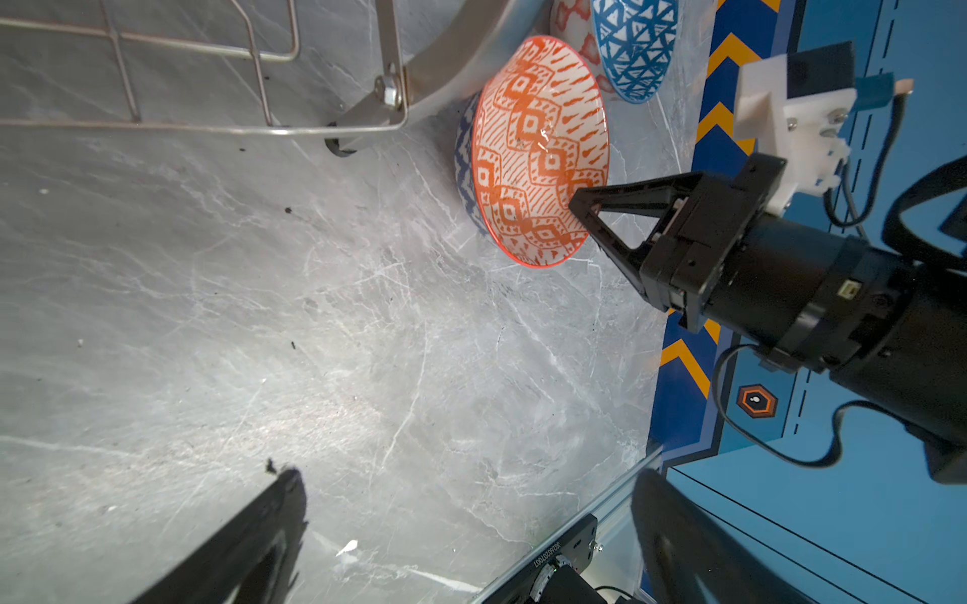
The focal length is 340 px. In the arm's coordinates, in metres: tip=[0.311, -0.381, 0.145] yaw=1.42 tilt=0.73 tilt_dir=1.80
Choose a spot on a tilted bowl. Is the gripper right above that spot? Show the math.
Tilted bowl: at (539, 151)
Where the gripper would land: (320, 354)
Gap right in the picture ≈ 0.145 m
Gap up in the picture ≈ 0.110 m
Picture right, in the arm's axes = (cos(yaw), sin(yaw)) = (cos(1.42), sin(1.42)) = (0.150, 0.989)
Picture up, in the arm's axes = (-sin(yaw), cos(yaw)) = (-0.989, 0.150)
Move = gap right * picture right + gap up * picture up = 0.145 * (0.150, 0.989) + 0.110 * (-0.989, 0.150) = (-0.087, 0.160) m
New position = tip + move = (0.311, -0.381) + (-0.087, 0.160) = (0.224, -0.221) m
Length of the move = sqrt((-0.087)^2 + 0.160^2) = 0.182 m
Lined up (within 0.02 m)? 0.182 >= 0.02, so no
